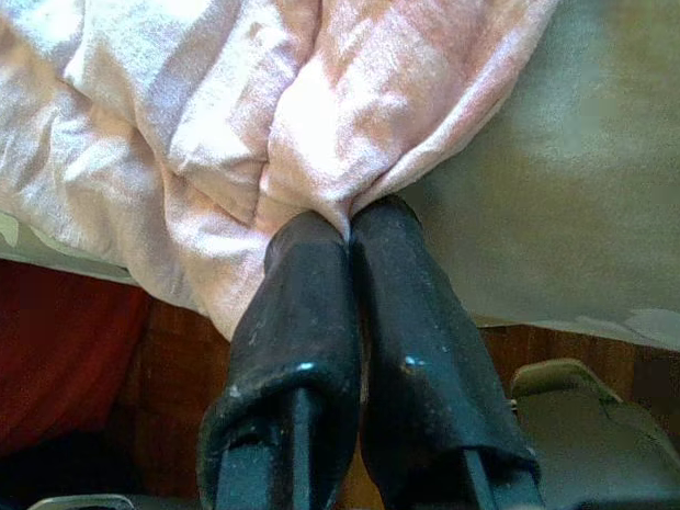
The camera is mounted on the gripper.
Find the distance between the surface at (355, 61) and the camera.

8.0 centimetres

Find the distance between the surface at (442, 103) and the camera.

7.7 centimetres

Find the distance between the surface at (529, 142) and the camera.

8.5 centimetres

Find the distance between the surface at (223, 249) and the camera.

10.3 centimetres

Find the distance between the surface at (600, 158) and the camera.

8.2 centimetres

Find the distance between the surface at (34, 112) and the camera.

12.6 centimetres

